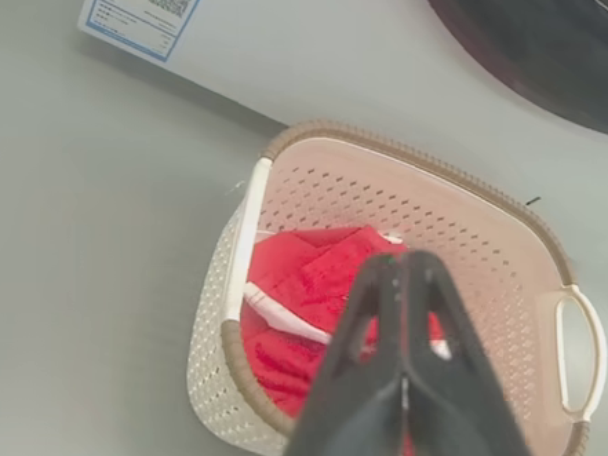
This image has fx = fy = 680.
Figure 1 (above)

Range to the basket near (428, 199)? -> 0.55 meters.
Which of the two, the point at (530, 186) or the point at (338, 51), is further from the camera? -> The point at (530, 186).
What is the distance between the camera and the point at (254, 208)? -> 0.40 meters.
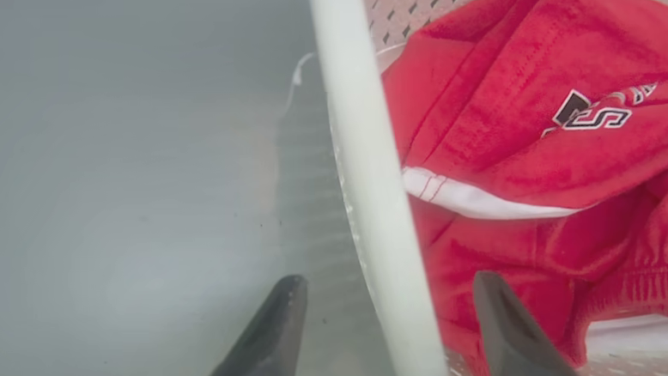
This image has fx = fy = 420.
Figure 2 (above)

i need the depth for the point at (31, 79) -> 0.23 meters.
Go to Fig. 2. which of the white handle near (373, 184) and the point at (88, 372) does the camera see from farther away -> The point at (88, 372).
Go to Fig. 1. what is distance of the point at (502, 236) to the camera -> 0.56 meters.
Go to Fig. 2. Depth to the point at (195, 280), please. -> 0.23 meters.
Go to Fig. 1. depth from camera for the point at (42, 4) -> 0.60 meters.
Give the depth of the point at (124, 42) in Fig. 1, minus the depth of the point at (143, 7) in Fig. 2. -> 0.33 meters.
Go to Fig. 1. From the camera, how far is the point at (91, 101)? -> 0.58 meters.
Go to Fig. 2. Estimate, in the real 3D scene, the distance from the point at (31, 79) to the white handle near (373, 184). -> 0.22 meters.
